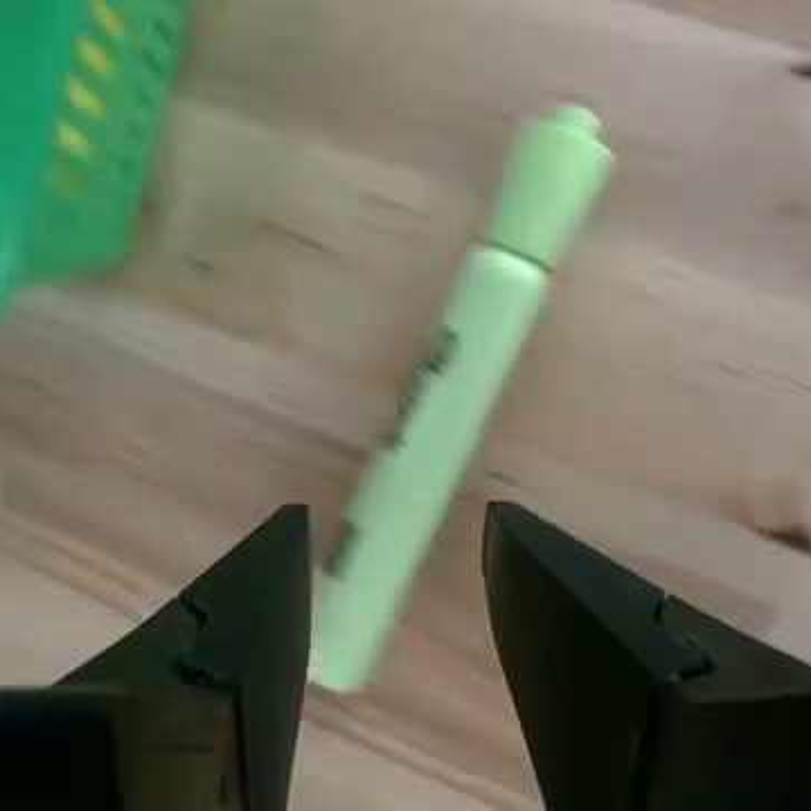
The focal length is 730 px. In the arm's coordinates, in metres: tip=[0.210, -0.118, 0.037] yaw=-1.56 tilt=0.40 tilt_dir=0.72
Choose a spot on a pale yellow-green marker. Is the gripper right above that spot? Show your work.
Pale yellow-green marker: pixel (447, 395)
Going straight down, the gripper lands at: (437, 489)
Gap right in the picture ≈ 0.001 m
Gap up in the picture ≈ 0.018 m
Picture right, in the arm's axes = (cos(yaw), sin(yaw)) = (cos(-1.56), sin(-1.56)) = (0.011, -1.000)
Picture up, in the arm's axes = (-sin(yaw), cos(yaw)) = (1.000, 0.011)
Move = gap right × picture right + gap up × picture up = 0.001 × (0.011, -1.000) + 0.018 × (1.000, 0.011) = (0.018, -0.001) m
Goal = tip + move = (0.210, -0.118) + (0.018, -0.001) = (0.228, -0.119) m
Distance to move = √(0.018² + (-0.001)²) = 0.018 m
Lined up (within 0.02 m)? 0.018 < 0.02, so yes
